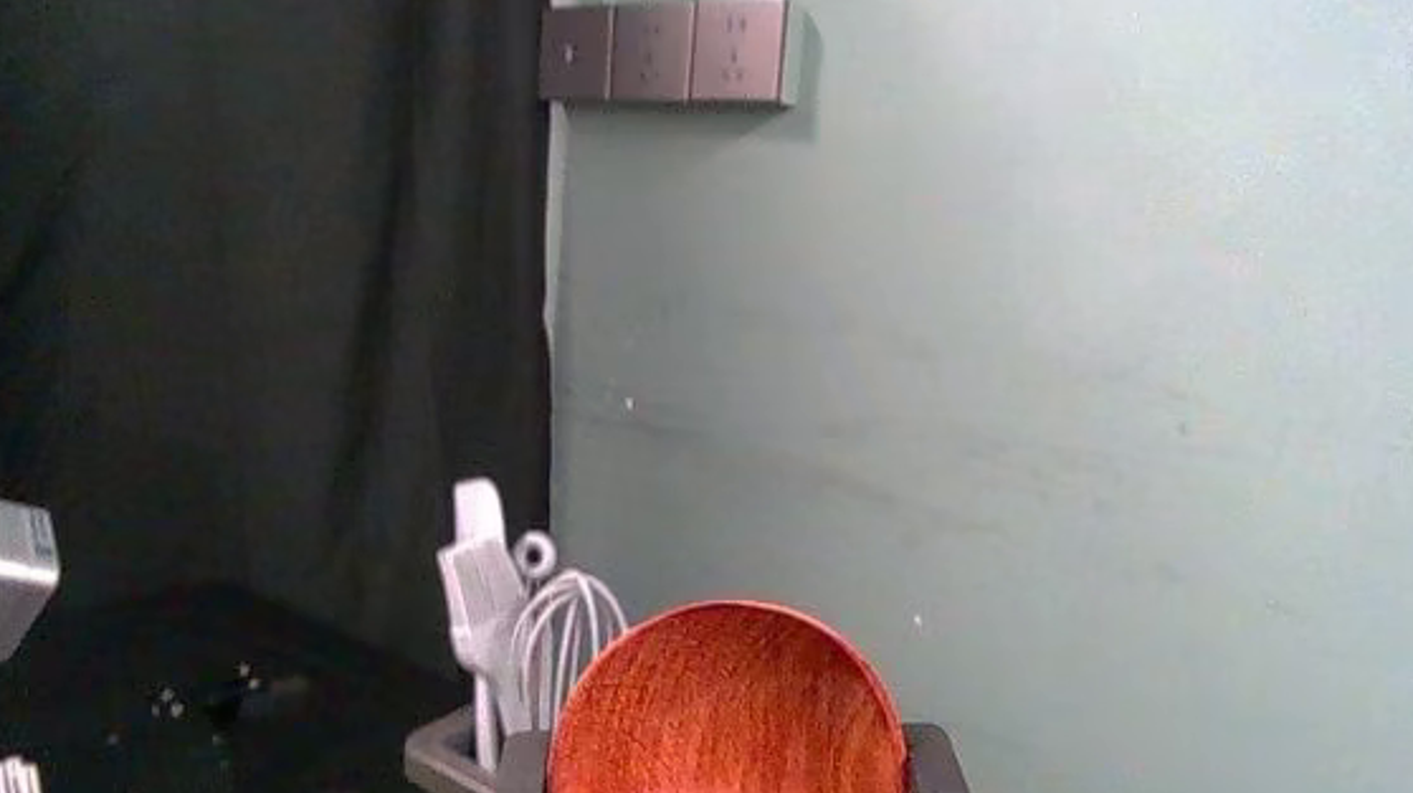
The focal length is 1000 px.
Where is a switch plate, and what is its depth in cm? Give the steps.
Position in the image: (649, 31)
Edge pixels: (650, 99), (654, 6)
Apparent size = √((654 − 650)² + (99 − 6)²) = 93 px
True size ≈ 8.3 cm
Distance = focal length × true size ÷ apparent size = 1000 × 8.3 ÷ 93 = 89.2 cm
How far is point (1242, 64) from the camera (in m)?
0.695
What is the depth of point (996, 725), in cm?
85.3
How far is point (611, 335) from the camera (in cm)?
102.0
